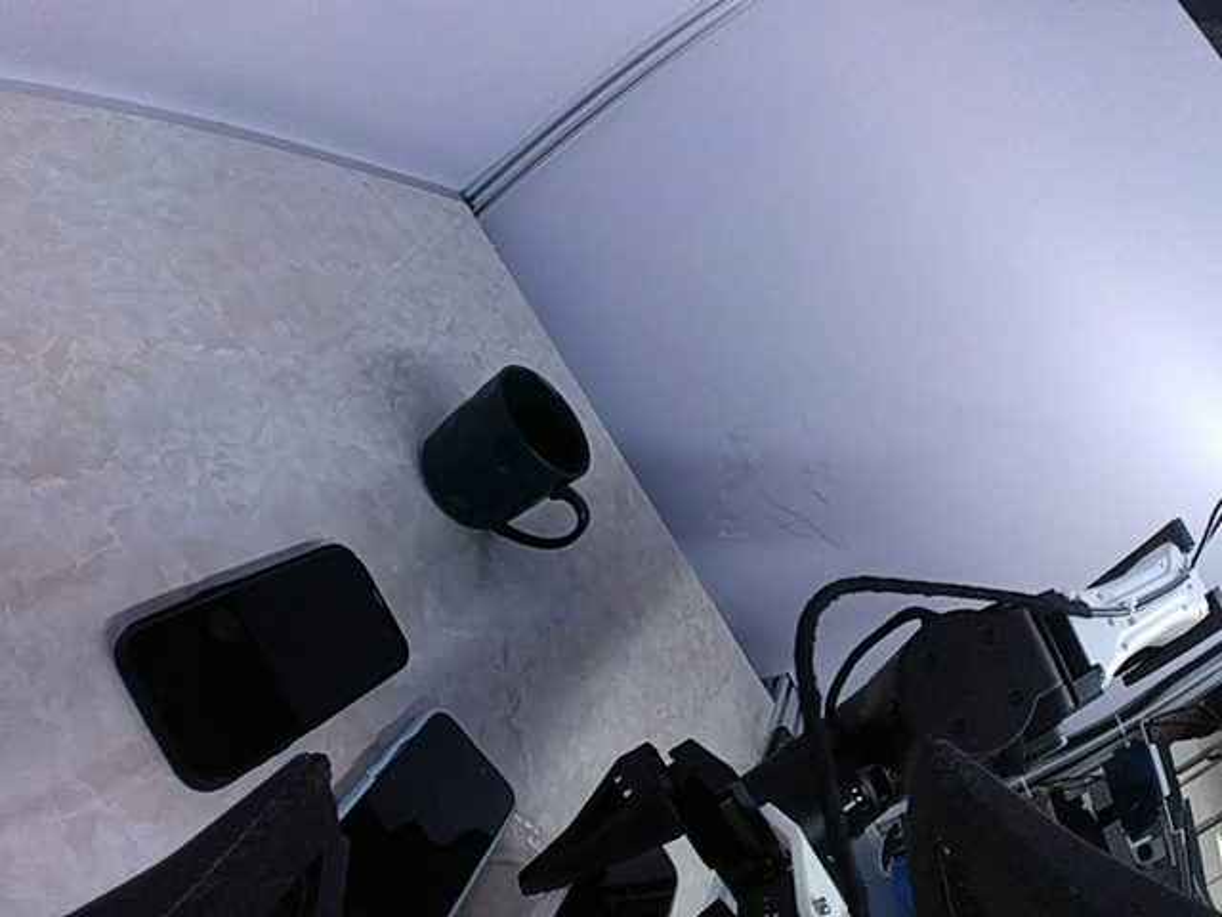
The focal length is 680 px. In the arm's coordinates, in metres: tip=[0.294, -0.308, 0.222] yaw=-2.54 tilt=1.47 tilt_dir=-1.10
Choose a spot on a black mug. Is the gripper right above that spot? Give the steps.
Black mug: at (510, 449)
Spot straight below the gripper: (174, 907)
Error right in the picture ≈ 0.066 m
Error up in the picture ≈ 0.296 m
Picture right, in the arm's axes = (cos(yaw), sin(yaw)) = (cos(-2.54), sin(-2.54)) = (-0.824, -0.566)
Picture up, in the arm's axes = (-sin(yaw), cos(yaw)) = (0.566, -0.824)
Move = error right · picture right + error up · picture up = 0.066 · (-0.824, -0.566) + 0.296 · (0.566, -0.824) = (0.113, -0.281) m
Target = tip + move = (0.294, -0.308) + (0.113, -0.281) = (0.407, -0.589) m
Length of the move = √(0.113² + (-0.281)²) = 0.303 m
Lined up (within 0.02 m)? 0.303 ≥ 0.02, so no
